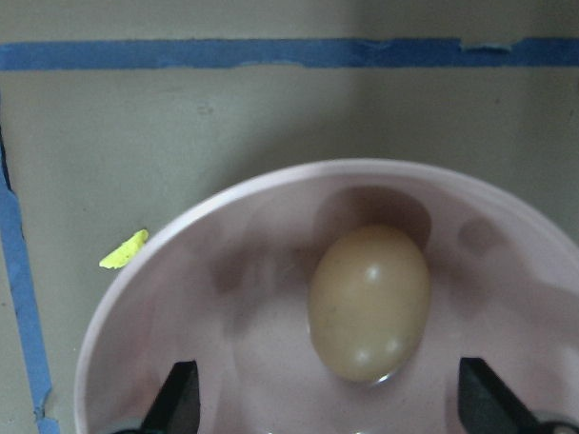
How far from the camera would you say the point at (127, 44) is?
6.1 inches
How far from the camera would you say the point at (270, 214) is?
6.3 inches
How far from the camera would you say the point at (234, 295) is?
6.9 inches
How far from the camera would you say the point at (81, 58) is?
6.2 inches
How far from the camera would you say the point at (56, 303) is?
7.3 inches
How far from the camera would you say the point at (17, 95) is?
6.3 inches
